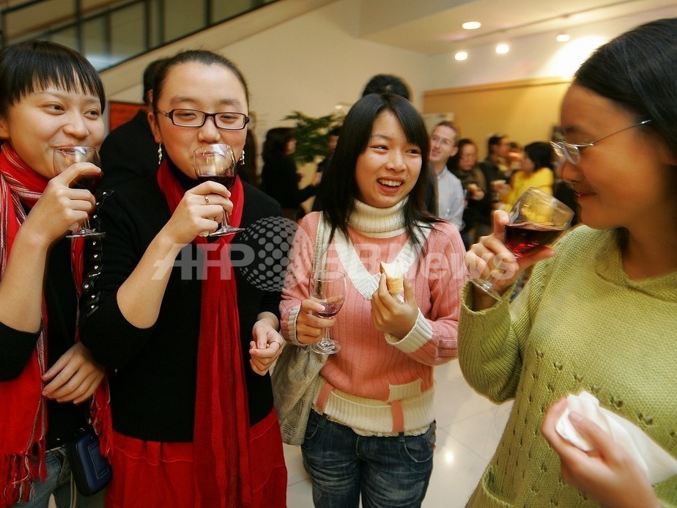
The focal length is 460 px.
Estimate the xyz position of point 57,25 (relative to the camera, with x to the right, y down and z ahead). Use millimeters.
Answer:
(-3611, -2938, 5893)

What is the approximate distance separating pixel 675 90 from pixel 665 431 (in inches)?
22.0

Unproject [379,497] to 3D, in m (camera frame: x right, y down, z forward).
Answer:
(0.12, 0.73, 1.39)

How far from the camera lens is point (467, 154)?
183 inches

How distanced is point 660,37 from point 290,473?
99.5 inches

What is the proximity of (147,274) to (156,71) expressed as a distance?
0.61m

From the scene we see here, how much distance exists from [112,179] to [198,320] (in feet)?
4.25

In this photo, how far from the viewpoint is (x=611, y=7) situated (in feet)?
19.4

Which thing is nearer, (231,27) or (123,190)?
(123,190)

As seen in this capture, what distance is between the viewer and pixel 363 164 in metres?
1.38

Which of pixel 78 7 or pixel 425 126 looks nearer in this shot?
pixel 425 126

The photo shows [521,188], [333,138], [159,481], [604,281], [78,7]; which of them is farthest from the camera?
[78,7]

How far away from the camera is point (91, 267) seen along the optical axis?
111 cm

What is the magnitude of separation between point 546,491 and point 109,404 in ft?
3.40

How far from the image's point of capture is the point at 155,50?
610 cm

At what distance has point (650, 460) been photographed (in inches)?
27.1

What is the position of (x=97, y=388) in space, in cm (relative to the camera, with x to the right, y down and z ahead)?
(-61, 34, 116)

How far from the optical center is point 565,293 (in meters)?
1.00

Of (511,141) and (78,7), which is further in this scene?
(511,141)

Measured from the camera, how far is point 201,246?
116 cm

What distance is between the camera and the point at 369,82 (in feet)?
7.92

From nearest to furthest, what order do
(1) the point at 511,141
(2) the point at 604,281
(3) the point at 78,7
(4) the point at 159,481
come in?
1. (2) the point at 604,281
2. (4) the point at 159,481
3. (3) the point at 78,7
4. (1) the point at 511,141

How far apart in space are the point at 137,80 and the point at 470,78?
5488mm
